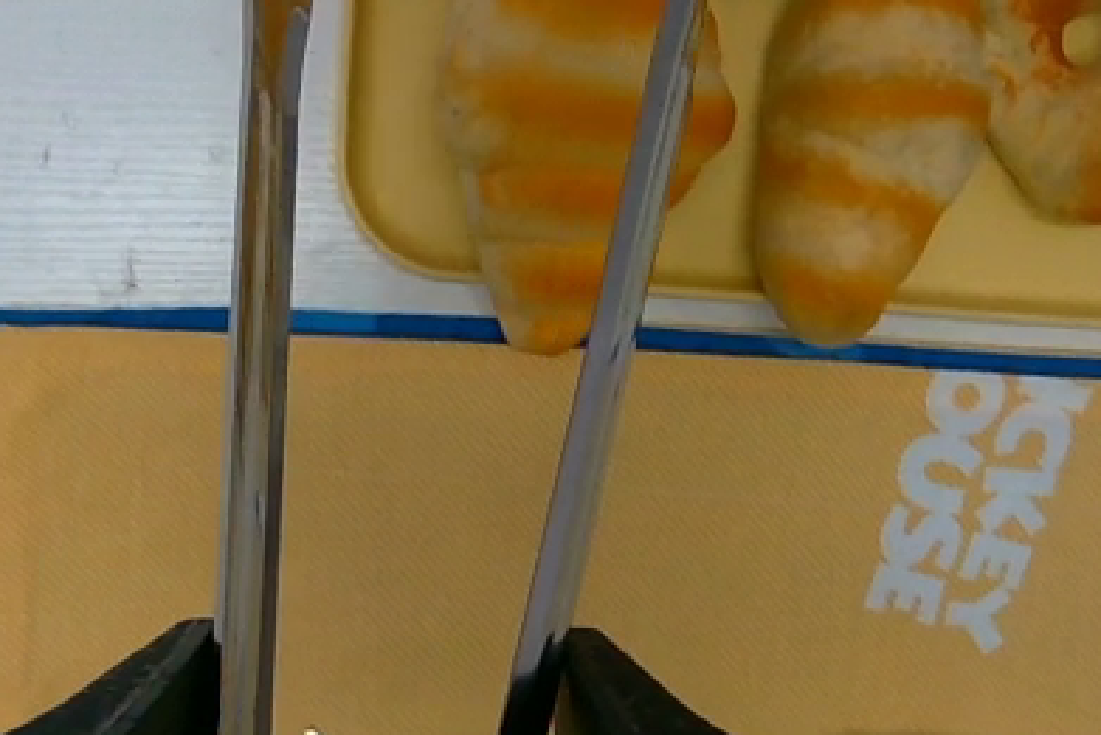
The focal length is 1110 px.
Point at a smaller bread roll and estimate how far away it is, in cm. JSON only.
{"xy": [871, 108], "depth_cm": 29.8}
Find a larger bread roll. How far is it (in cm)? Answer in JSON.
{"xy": [573, 80], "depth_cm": 26.6}
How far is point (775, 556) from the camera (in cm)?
36.0
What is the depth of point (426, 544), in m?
0.353
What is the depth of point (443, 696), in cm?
36.3
